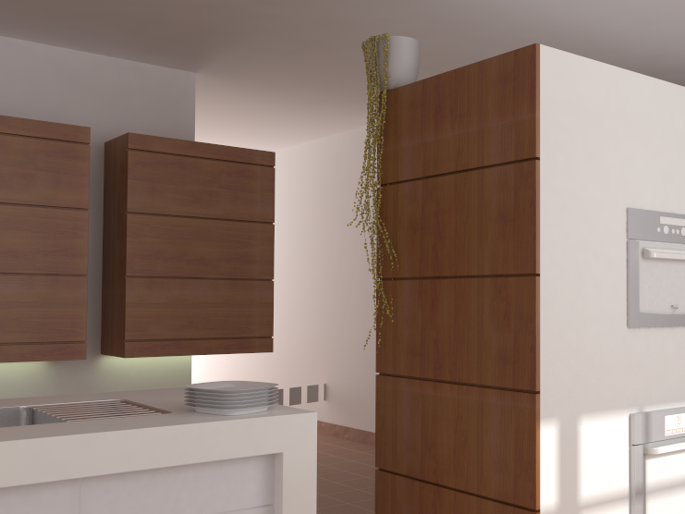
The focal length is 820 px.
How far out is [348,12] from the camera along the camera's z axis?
3981 mm

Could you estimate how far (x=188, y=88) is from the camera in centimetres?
507

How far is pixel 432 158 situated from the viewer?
323 cm

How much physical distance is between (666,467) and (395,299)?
1.27 meters

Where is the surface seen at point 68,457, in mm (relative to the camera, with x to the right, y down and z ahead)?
(-619, 454, 1887)

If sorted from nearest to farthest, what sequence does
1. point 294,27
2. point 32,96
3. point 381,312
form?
point 381,312 < point 294,27 < point 32,96

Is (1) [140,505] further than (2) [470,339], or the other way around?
(2) [470,339]

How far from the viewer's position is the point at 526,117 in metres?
2.83

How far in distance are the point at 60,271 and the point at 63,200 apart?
361 mm

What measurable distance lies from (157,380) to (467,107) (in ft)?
8.87

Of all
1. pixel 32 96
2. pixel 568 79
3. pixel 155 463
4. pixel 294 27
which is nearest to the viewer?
pixel 155 463

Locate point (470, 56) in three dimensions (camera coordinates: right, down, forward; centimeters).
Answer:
(73, -114, 465)

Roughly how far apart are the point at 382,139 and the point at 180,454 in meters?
1.79

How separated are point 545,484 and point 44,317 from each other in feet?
8.66

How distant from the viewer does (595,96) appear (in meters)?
2.99

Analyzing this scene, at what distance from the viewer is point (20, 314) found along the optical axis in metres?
4.10

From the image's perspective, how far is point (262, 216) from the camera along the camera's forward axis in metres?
4.90

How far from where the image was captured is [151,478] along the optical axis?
2.03 metres

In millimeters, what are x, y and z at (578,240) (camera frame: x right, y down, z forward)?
(844, -58, 2897)

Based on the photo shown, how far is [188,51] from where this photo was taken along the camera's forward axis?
4.66 metres

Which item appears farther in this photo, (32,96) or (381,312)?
(32,96)

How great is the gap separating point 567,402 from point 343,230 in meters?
4.03
